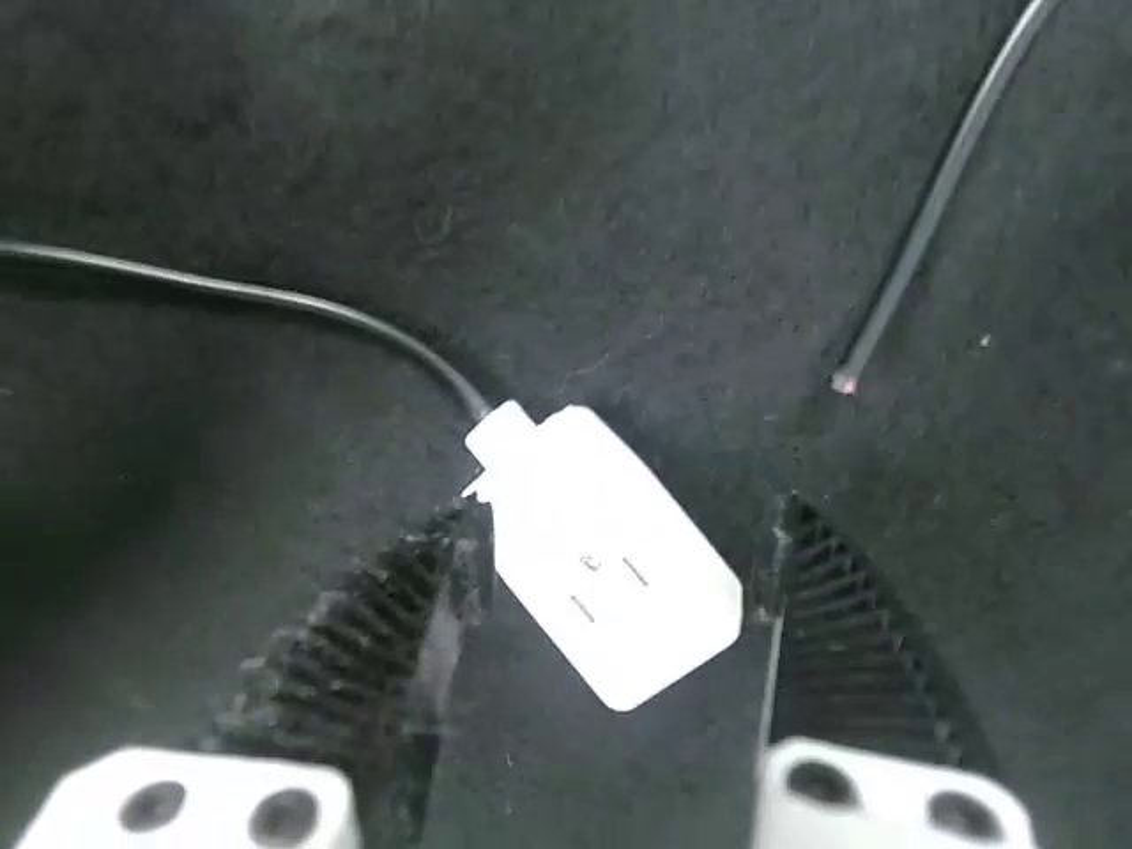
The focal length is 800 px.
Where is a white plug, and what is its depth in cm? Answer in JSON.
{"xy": [604, 558], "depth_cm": 14.0}
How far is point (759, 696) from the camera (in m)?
0.17
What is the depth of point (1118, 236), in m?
0.14
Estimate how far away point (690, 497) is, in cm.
15.9
